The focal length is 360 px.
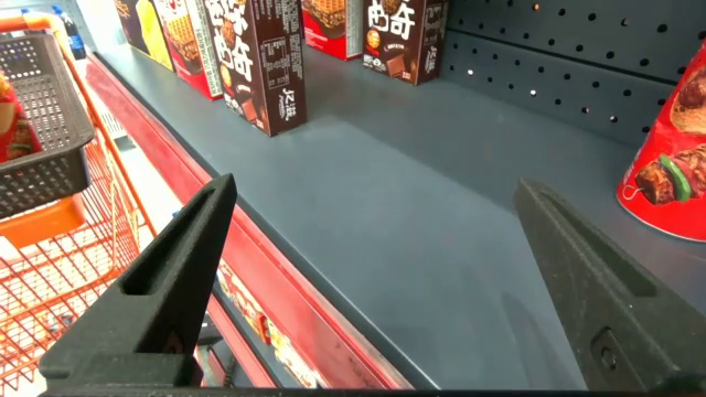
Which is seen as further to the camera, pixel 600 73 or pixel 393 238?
pixel 600 73

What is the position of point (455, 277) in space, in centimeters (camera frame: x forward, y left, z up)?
(23.9, -6.8, -5.3)

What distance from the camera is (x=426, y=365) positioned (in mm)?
199

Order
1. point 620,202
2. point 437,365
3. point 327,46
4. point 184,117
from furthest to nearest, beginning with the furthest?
point 327,46
point 184,117
point 620,202
point 437,365

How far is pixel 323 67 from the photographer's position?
0.50m

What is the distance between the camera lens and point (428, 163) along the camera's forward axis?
1.089ft

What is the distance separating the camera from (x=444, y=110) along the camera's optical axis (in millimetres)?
406

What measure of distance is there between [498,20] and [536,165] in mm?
224

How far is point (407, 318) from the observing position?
0.722ft

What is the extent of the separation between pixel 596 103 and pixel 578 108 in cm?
1.8

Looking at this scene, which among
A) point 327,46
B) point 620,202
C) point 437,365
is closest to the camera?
point 437,365

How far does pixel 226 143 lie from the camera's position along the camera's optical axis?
0.37 m

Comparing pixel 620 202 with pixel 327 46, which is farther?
pixel 327 46

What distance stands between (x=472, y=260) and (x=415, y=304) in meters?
0.05

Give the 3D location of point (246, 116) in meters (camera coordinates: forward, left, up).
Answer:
(0.412, 0.121, 0.093)

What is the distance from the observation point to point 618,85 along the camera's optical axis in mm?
369

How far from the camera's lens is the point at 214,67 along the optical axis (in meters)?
0.43

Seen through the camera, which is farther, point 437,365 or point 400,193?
point 400,193

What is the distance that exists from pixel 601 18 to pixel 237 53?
0.37m

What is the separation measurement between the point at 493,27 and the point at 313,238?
1.212 feet

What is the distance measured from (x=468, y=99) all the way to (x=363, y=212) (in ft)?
0.74

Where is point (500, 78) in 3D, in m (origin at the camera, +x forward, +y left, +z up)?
(0.460, -0.190, 0.152)

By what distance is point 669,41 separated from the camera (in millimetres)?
329
